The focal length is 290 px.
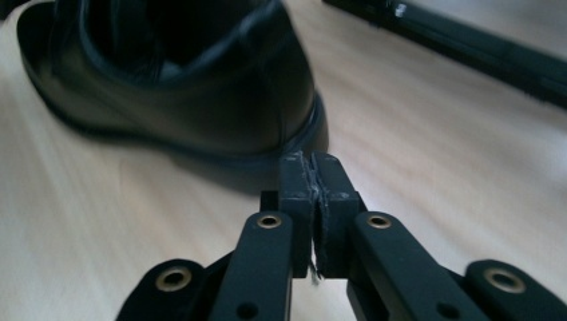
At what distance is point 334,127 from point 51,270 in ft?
0.638

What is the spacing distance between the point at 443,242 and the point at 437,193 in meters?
0.028

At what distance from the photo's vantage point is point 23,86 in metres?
0.269

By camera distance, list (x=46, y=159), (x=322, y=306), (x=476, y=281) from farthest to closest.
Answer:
1. (x=46, y=159)
2. (x=322, y=306)
3. (x=476, y=281)

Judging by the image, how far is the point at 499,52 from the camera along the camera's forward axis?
7.83 inches

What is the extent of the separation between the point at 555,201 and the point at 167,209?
8.60 inches

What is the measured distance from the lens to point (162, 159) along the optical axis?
0.202m

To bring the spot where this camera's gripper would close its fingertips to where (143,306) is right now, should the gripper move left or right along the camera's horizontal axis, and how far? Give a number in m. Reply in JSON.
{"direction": "left", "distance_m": 0.033}

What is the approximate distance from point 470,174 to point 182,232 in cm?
17.1

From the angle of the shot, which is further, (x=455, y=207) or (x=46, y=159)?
(x=46, y=159)

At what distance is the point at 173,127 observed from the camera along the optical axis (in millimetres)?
146

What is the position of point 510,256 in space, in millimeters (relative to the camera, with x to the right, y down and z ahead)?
(112, 47, 142)

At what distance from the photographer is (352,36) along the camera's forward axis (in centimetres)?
24.5

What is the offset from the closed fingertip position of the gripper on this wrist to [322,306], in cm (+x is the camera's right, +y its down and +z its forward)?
(1.1, 6.5, 2.9)

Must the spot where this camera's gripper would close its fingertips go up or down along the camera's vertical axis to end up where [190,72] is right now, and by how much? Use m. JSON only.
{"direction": "up", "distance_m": 0.040}

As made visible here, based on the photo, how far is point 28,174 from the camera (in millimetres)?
211

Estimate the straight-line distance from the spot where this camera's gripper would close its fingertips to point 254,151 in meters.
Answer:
0.041

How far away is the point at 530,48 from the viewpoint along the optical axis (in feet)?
0.645

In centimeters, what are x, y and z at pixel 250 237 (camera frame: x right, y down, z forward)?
(-0.7, 1.8, 6.6)

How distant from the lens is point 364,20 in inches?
10.00

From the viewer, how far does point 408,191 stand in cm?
16.7

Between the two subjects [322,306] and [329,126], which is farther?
[329,126]

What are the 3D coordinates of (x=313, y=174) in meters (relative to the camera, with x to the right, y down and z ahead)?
(0.010, 0.005, 0.094)

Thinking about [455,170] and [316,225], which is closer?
[316,225]

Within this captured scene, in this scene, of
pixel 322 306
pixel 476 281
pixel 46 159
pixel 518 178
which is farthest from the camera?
pixel 46 159

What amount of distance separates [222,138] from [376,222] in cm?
8.9
